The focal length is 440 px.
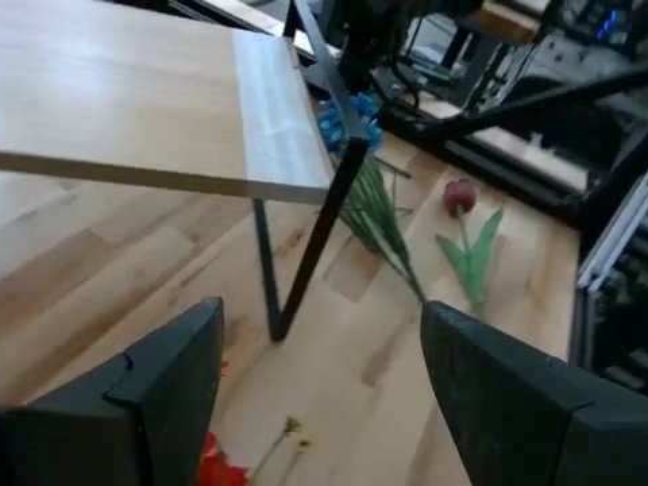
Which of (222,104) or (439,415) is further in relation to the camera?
(439,415)

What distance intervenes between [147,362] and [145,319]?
265mm

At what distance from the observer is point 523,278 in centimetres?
47.9

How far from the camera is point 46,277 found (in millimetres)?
307

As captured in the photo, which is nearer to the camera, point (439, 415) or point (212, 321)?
point (212, 321)

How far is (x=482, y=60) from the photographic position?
145.3cm

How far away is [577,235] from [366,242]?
0.31 meters

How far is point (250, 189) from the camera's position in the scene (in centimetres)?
22.5

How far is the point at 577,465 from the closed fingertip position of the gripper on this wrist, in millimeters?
59

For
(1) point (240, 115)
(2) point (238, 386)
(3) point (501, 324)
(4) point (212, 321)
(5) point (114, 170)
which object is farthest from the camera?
(3) point (501, 324)

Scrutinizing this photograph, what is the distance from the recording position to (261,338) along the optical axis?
329 millimetres

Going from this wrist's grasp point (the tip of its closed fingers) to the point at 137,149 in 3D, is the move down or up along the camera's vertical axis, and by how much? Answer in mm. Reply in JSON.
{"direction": "up", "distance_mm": 67}

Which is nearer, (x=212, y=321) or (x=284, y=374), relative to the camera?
(x=212, y=321)

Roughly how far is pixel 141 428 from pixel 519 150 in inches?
27.90

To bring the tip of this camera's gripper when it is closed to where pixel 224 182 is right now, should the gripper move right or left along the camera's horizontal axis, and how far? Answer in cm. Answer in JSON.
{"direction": "left", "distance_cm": 5.2}

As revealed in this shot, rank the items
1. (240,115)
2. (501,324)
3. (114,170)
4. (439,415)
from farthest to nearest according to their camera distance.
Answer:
(501,324)
(439,415)
(240,115)
(114,170)

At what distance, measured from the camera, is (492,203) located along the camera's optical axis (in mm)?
566

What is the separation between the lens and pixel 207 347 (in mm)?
89

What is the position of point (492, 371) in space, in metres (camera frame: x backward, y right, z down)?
(-0.080, 0.030, 0.023)

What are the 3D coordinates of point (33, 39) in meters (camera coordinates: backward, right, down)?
(-0.253, -0.178, -0.125)

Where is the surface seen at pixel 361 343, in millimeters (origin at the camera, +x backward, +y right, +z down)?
(-355, 29, 81)

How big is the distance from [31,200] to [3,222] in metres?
0.03

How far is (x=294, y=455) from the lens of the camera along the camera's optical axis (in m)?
0.28

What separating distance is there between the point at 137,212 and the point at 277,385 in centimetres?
19.8

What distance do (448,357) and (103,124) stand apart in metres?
0.20

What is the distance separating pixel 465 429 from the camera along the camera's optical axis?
8.9cm

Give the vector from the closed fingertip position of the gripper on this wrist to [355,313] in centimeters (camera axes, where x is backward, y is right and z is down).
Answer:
(-26.5, 2.5, 4.0)
